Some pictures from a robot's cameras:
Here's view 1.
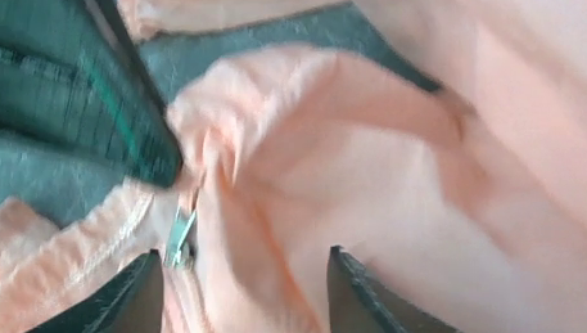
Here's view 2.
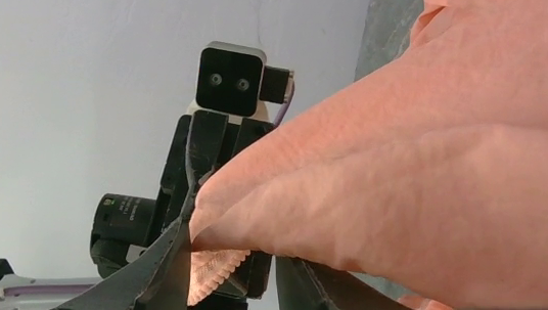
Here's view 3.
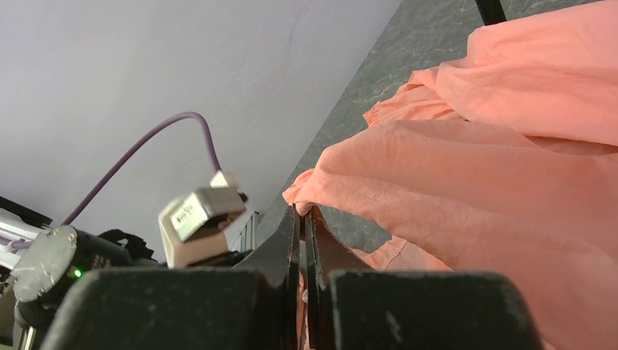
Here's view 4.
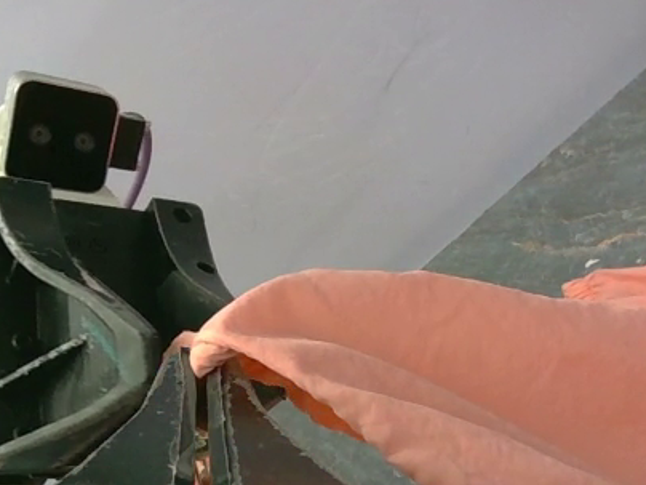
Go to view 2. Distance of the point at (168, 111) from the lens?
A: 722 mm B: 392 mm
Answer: A
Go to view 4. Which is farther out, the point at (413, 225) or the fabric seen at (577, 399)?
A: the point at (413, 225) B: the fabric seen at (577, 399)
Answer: A
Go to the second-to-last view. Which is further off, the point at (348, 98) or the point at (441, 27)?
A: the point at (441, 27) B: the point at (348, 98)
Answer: B
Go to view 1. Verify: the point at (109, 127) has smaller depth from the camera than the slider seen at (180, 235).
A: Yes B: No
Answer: A
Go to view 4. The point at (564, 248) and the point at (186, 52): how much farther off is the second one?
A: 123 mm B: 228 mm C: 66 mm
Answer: A
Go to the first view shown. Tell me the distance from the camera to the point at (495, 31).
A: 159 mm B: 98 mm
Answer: A
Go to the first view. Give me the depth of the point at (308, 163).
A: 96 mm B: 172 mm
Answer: B
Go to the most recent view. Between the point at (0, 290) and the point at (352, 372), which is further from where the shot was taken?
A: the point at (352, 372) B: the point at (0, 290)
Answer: B
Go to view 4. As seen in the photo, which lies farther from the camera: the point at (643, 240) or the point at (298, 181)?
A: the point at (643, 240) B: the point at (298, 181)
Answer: B
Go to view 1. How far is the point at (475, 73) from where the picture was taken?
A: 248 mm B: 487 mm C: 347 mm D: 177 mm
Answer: D
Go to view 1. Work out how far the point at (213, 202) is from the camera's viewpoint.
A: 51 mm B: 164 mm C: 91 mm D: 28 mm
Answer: B
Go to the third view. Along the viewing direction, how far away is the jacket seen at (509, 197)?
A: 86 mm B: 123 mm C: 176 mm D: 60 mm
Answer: C
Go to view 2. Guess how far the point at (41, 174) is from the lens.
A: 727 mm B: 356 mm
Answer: A
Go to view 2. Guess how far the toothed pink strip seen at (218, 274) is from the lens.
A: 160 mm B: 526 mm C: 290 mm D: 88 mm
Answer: A
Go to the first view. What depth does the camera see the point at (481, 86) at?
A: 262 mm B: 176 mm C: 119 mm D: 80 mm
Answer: B
